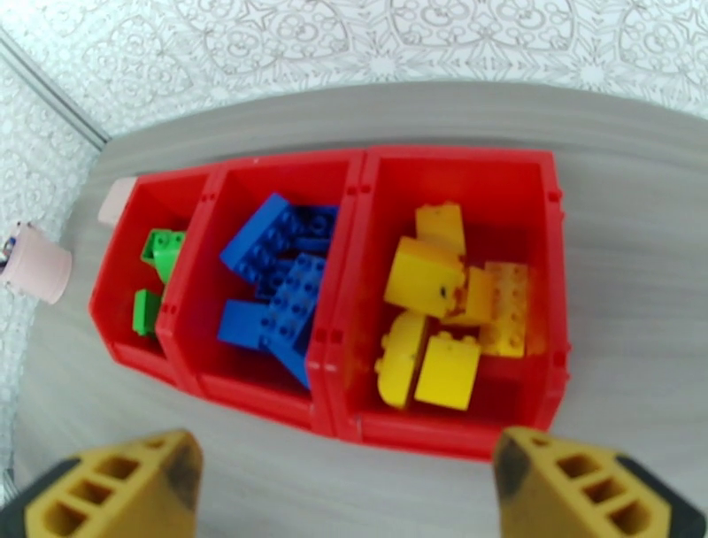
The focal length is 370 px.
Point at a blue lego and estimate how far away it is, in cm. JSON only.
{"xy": [269, 232], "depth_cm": 25.9}
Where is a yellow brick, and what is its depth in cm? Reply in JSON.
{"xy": [399, 363], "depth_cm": 21.3}
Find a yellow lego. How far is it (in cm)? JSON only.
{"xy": [448, 372], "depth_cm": 20.3}
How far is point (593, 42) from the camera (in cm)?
25.0
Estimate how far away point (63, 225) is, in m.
0.556
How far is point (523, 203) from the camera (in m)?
0.232
